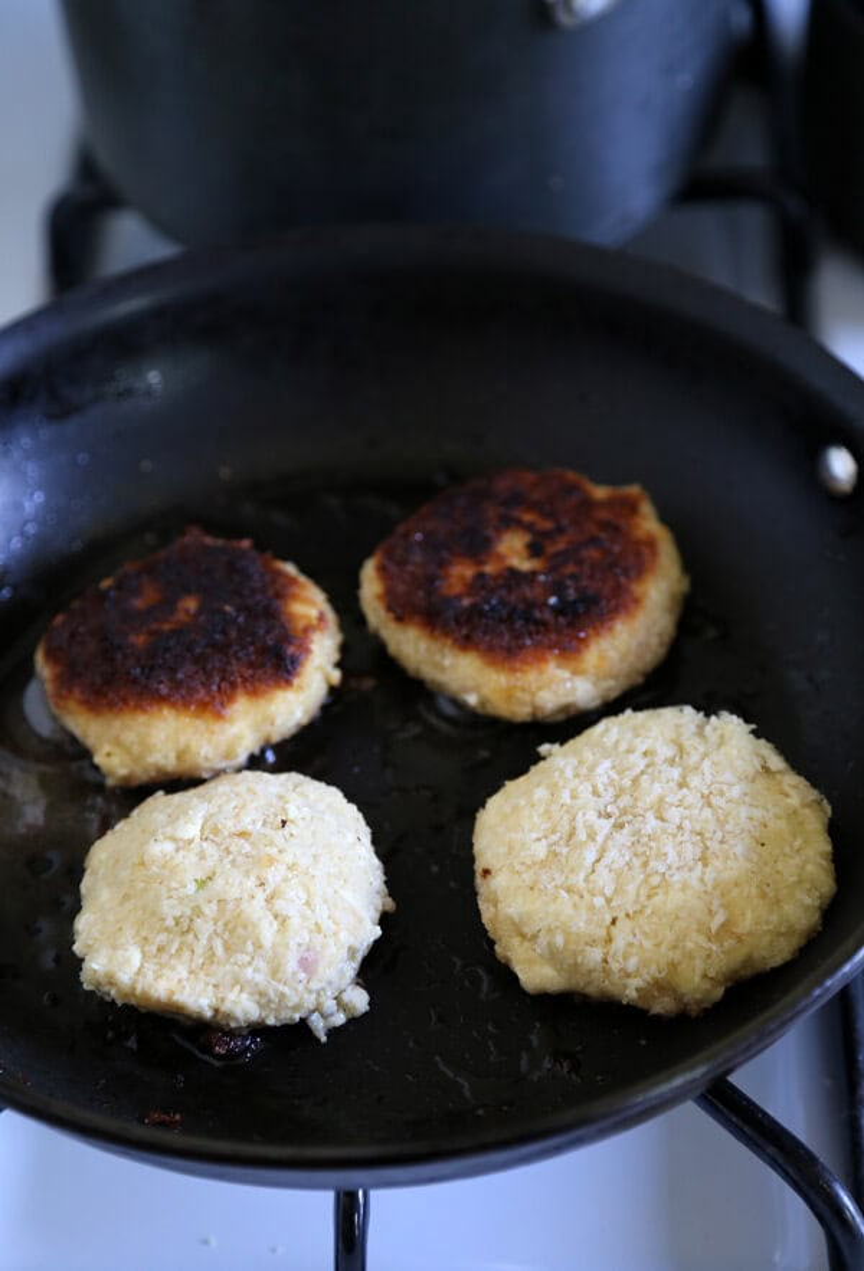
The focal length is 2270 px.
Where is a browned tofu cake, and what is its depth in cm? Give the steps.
Location: (527, 592)
Endpoints: (360, 600), (686, 586)
Apparent span = sqrt((686 - 360)^2 + (600 - 586)^2) = 326 px
Real span: about 8.4 cm
Distance = focal length * real span / apparent span = 2270 * 8.4 / 326 = 58.5 cm
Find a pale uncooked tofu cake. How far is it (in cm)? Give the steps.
Location: (653, 862)
Endpoints: (477, 891), (825, 831)
Apparent span = sqrt((825 - 477)^2 + (891 - 831)^2) = 353 px
Real span: about 8.1 cm
Distance = focal length * real span / apparent span = 2270 * 8.1 / 353 = 52.1 cm
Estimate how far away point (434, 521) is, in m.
0.607
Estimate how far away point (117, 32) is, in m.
0.633
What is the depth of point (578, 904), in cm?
51.6
